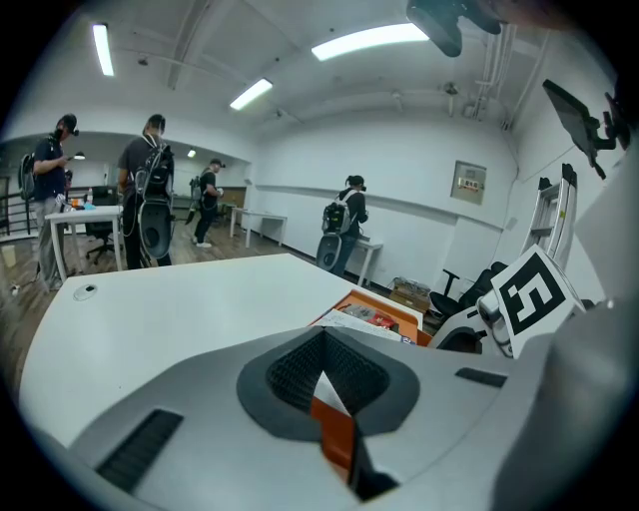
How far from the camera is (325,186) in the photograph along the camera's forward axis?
272.5cm

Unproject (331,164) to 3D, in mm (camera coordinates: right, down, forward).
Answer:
(194, -1706, 2596)

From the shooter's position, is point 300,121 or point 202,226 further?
point 300,121

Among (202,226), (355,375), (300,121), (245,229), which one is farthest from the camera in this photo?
(245,229)

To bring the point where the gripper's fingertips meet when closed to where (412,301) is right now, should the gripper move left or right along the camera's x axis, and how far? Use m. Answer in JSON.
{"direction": "right", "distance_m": 1.266}

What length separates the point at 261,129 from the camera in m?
3.430

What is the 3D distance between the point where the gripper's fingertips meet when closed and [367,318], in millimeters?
115

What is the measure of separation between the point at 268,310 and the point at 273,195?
3931mm

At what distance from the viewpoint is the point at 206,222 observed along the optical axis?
7.505ft

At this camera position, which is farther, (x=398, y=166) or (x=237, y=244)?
(x=237, y=244)

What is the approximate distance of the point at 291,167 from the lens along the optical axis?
10.383 feet

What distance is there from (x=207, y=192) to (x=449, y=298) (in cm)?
369.9

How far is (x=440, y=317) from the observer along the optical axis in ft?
5.837

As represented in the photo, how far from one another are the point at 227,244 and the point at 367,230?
2.773 meters

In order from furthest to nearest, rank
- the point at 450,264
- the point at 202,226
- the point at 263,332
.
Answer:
the point at 202,226
the point at 450,264
the point at 263,332

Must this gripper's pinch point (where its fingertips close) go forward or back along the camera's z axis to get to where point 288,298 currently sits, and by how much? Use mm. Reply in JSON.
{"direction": "forward", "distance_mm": 243}

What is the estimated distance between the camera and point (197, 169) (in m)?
4.222

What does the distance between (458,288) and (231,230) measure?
4.537m

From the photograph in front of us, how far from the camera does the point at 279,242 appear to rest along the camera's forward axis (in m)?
3.638

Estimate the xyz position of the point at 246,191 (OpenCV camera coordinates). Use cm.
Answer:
(-234.8, -197.9, 421.9)

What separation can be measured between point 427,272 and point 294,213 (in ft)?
9.375

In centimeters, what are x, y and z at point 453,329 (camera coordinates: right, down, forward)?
(16.3, 9.3, 13.9)

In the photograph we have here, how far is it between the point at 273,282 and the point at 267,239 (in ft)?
12.657

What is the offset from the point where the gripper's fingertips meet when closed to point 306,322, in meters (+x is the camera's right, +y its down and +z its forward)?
(-0.039, 0.084, 0.177)

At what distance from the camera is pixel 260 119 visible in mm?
2985

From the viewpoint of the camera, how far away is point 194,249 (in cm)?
218.9

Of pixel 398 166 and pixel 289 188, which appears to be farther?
pixel 289 188
